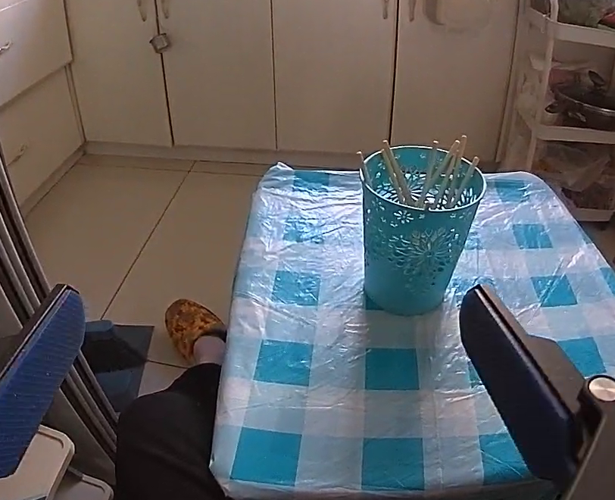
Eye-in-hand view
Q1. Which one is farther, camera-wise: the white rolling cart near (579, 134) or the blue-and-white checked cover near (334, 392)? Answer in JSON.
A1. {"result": "white rolling cart"}

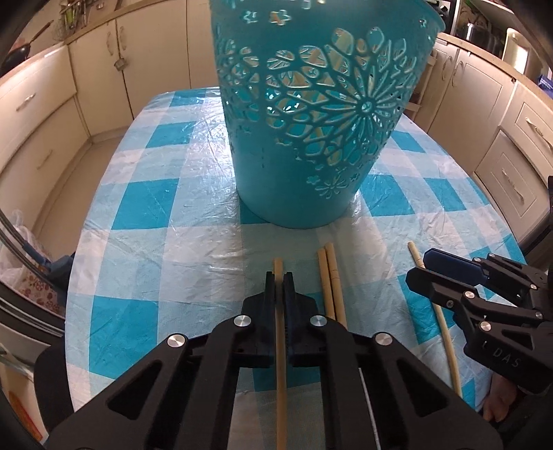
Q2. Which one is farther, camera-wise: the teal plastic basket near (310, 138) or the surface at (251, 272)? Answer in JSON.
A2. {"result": "surface at (251, 272)"}

